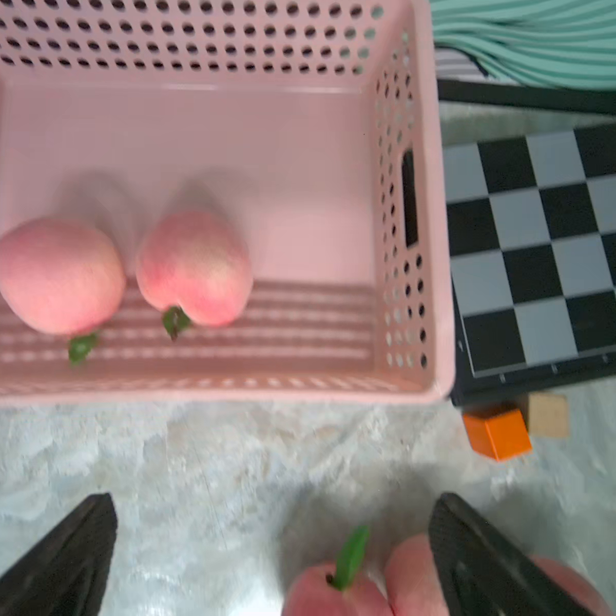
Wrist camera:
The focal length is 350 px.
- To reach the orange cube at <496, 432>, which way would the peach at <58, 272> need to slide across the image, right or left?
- Right.
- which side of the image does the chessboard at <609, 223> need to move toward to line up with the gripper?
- Left.
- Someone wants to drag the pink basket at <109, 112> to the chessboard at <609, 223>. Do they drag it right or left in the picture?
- Right.
